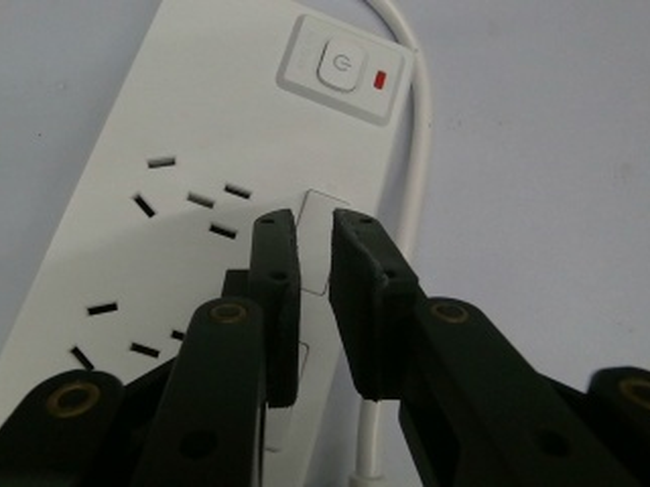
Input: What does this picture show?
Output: A dark two-fingered gripper is held over a white power strip lying on a pale surface, with a white cable running alongside it.
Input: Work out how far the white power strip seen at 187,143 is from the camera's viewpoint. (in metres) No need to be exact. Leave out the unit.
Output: 0.13
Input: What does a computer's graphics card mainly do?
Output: It processes and produces the images that are shown on the screen.
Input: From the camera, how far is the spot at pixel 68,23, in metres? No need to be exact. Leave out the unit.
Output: 0.15
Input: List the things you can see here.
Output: A power strip, a cable, a gripper with two fingers, and a plain surface underneath.
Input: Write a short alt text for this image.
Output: Black gripper fingers above a white multi-socket extension block.
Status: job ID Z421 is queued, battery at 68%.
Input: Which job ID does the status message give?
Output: The job ID is Z421.
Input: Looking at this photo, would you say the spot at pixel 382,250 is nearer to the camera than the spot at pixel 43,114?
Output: Yes.
